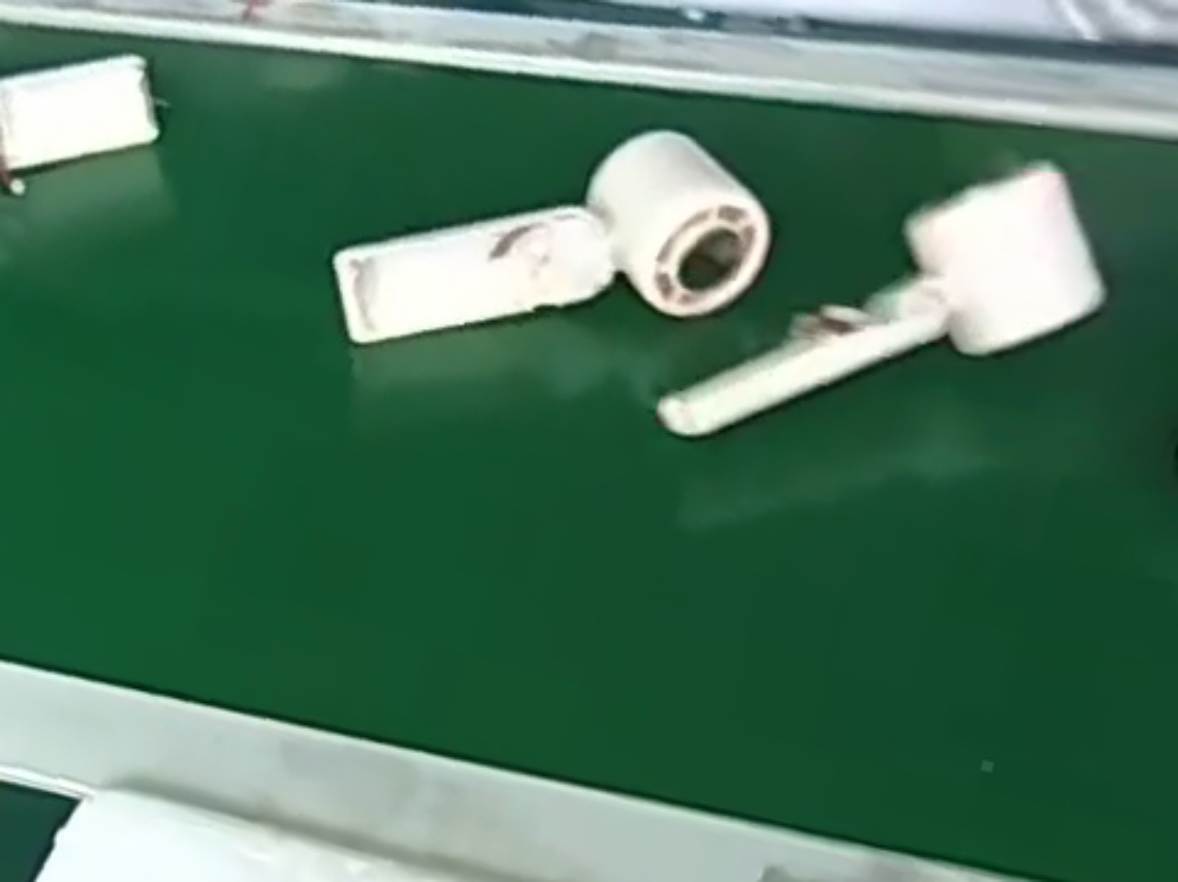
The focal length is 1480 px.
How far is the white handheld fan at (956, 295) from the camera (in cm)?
55.8
